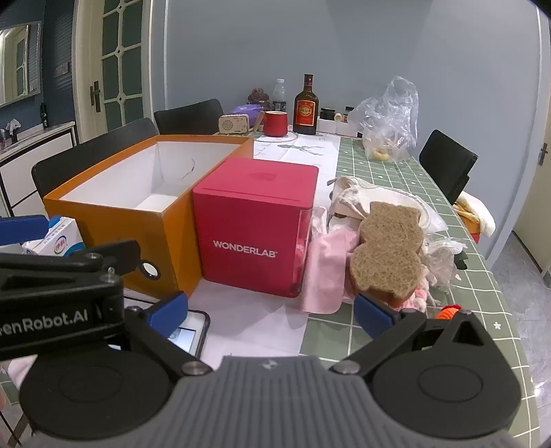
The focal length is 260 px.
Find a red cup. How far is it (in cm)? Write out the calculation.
Position in the image: (274, 119)
Endpoints: (263, 124), (287, 124)
Size in the image = 287 - 263 = 24 px
Actual size ≈ 8.6 cm
Distance from the camera = focal length × actual size / size in the image = 260 × 8.6 / 24 = 93.2 cm
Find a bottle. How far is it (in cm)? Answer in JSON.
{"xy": [307, 103], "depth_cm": 91.5}
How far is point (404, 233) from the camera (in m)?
0.253
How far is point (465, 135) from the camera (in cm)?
91.4
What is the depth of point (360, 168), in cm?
67.7
